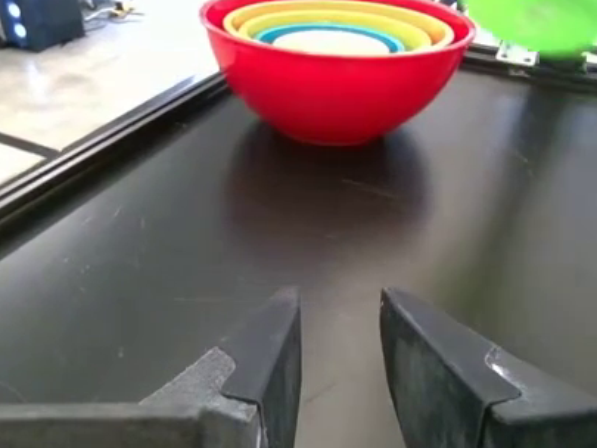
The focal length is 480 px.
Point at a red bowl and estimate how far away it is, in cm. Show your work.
Pixel: (336, 99)
Endpoints: (220, 66), (457, 66)
Span in the image = 457 - 220 = 237 px
Real span ≈ 20.1 cm
Depth = focal length · real span / span in the image = 480 · 20.1 / 237 = 40.7 cm
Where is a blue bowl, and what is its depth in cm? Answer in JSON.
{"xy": [283, 30], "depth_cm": 50.8}
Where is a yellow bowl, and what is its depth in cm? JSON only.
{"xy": [441, 33], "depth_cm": 47.0}
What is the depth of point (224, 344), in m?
0.077
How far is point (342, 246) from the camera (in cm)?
34.6
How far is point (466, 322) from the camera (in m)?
0.288
